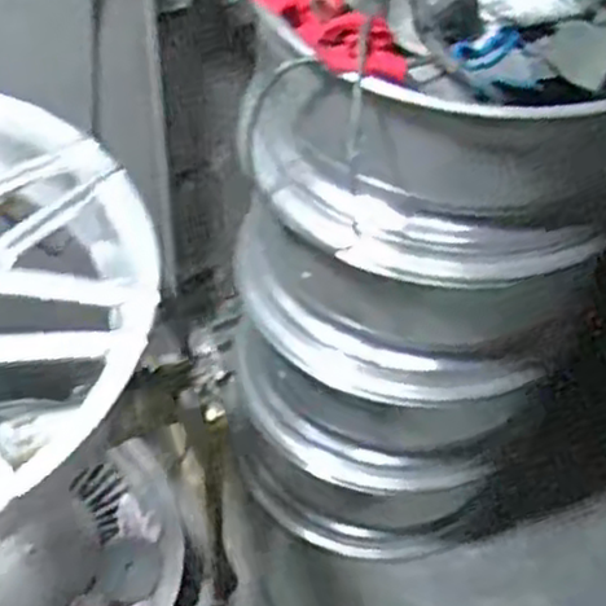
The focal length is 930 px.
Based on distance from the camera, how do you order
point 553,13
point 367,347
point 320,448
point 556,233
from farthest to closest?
point 320,448 → point 367,347 → point 556,233 → point 553,13

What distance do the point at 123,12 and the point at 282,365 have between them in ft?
1.564

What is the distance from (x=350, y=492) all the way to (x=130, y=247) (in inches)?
28.07

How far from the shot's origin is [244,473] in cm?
144.7

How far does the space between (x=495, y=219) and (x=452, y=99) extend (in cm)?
16.4

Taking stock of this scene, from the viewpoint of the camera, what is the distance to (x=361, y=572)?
141.1 cm

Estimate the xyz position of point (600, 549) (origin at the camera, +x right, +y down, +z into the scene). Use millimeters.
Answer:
(438, 364, 1365)

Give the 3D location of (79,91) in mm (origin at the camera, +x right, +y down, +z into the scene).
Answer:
(-275, -259, 1152)

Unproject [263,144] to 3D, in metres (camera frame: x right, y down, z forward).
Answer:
(-0.042, -0.168, 1.003)

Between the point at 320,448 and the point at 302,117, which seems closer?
the point at 302,117

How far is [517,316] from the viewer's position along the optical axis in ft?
4.006

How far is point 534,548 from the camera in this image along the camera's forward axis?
134.4 cm

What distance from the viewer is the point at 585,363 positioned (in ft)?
4.325

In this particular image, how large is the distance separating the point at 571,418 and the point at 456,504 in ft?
0.669

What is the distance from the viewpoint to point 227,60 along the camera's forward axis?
48.12 inches

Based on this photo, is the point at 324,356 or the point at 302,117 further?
the point at 324,356

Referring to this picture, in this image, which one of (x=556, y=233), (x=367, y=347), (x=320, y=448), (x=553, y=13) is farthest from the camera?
(x=320, y=448)

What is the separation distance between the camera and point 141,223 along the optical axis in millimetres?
760

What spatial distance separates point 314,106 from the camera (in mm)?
913

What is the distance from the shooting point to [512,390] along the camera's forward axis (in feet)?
4.234

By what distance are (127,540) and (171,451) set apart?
0.124 m

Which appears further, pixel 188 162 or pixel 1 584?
pixel 188 162

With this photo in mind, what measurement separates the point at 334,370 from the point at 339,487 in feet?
0.811
